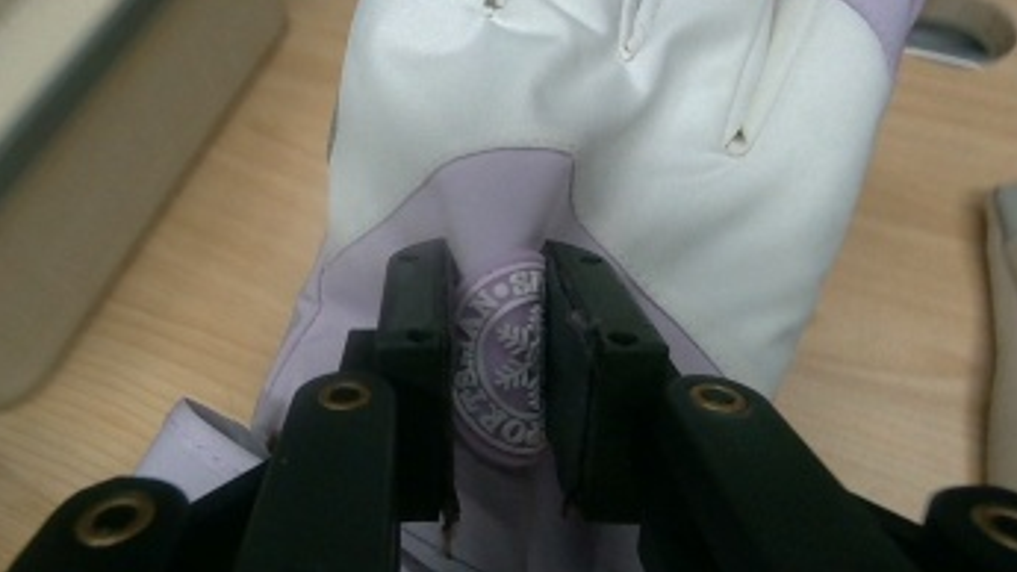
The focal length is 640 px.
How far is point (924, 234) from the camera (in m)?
0.240
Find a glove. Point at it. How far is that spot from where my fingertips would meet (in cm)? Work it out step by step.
Where the fingertips would meet: pixel (480, 305), depth ~ 11.2 cm
Glove: pixel (614, 92), depth ~ 12.1 cm
Forward = object depth - fingertip depth = 12.1 - 11.2 = 0.9 cm
Right of the fingertips ~ 2.6 cm
Down from the fingertips ~ -4.0 cm
Distance = sqrt(forward**2 + right**2 + down**2) = sqrt(0.9**2 + 2.6**2 + (-4.0)**2) = 4.9 cm
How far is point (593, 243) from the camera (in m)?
0.129
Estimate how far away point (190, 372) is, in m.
0.252
